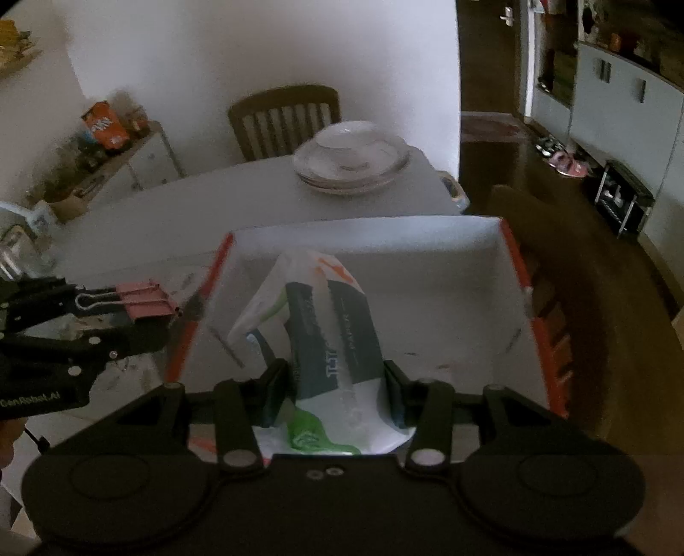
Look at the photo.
* **distance camera to pixel [602, 375]:** 9.5 inches
* **pixel [334, 222] vs pixel [113, 381] nearer:** pixel [334, 222]
* **pixel [458, 294]-pixel [349, 164] closer to camera:** pixel [458, 294]
* **pixel [369, 206] distance from lens:** 19.2 inches
* **depth of pixel [584, 342]:** 11.6 inches
* **pixel [349, 164]–pixel [369, 206] distance:** 3.2 inches
